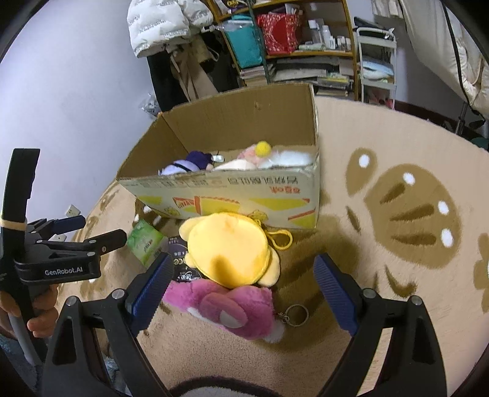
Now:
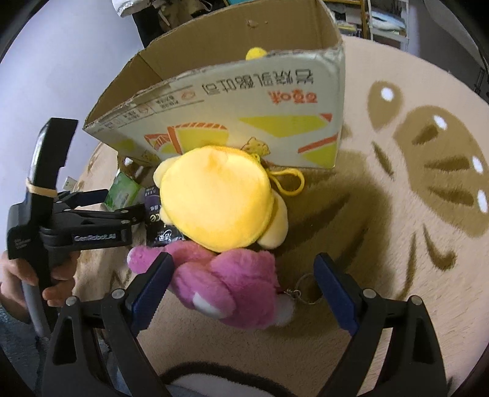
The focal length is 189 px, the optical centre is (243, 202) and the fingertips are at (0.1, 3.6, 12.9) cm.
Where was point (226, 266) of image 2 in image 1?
[240, 294]
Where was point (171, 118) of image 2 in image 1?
[199, 192]
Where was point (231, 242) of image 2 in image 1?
[240, 282]
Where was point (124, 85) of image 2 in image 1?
[150, 145]
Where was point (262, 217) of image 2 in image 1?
[262, 264]
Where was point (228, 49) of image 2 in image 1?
[238, 124]
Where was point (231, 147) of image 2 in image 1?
[240, 214]
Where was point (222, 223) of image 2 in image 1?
[233, 268]
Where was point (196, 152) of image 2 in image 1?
[215, 216]
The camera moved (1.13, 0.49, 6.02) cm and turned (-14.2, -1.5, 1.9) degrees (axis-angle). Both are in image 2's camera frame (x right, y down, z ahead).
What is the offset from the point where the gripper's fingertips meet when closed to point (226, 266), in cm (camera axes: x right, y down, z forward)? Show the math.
In image 1: (240, 294)
Lens distortion: too large to triangulate
Estimated depth ≈ 10.4 cm
Right of the camera = (x − centre x) × depth / focal length = (226 − 243) × 10.4 / 189 = -0.9 cm
Down from the camera = (y − centre y) × depth / focal length = (266 − 202) × 10.4 / 189 = 3.5 cm
From the fingertips = (right, down, depth) − fingertips = (-0.9, 3.5, 10.4) − (0.1, 3.6, 12.9) = (-1.0, -0.1, -2.5) cm
Between the fingers? yes
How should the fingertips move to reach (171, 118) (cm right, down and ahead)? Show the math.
In image 1: (199, 192)
Lens distortion: too large to triangulate
Estimated depth ≈ 11.7 cm
Right of the camera ≈ -5.1 cm
Down from the camera ≈ -5.9 cm
From the fingertips = (right, down, depth) − fingertips = (-5.1, -5.9, 11.7) − (0.1, 3.6, 12.9) = (-5.2, -9.5, -1.2) cm
Between the fingers? no
